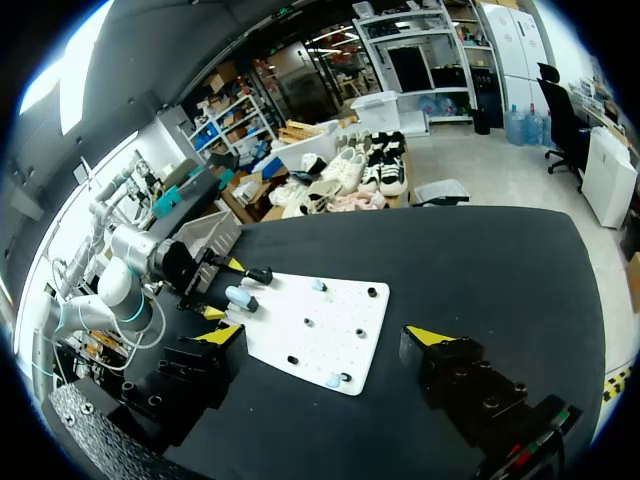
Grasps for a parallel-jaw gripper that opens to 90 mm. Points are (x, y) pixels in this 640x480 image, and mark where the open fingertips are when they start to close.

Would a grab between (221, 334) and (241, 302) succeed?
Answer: No

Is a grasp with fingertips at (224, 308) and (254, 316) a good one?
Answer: No

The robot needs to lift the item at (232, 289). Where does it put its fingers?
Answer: [[239, 313], [251, 291]]

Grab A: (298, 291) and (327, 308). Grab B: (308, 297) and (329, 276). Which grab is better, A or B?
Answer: B

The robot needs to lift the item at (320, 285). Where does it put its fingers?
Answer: [[315, 297], [325, 278]]

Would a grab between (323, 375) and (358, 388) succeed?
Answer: Yes

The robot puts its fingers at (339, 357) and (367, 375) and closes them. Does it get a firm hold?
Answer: No

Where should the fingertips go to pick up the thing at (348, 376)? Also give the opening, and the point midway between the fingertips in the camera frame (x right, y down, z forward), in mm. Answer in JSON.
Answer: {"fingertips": [[329, 372], [354, 389]], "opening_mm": 38, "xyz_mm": [20, 153, 214]}

